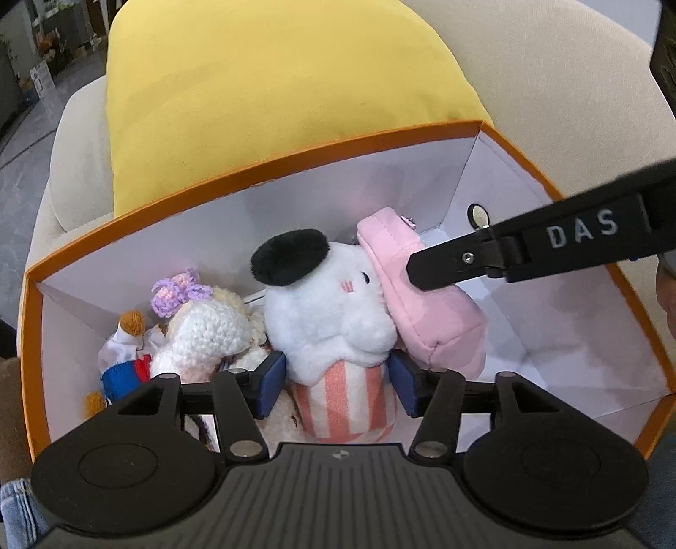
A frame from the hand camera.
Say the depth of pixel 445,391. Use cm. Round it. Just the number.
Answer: 9
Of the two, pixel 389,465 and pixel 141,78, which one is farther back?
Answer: pixel 141,78
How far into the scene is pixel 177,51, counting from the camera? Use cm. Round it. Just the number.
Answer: 18
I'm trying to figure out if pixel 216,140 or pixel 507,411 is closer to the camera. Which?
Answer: pixel 507,411
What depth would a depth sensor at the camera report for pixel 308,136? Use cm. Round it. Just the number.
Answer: 20
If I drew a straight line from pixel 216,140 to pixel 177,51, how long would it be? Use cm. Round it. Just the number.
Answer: 10
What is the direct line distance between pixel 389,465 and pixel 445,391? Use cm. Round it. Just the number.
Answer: 4
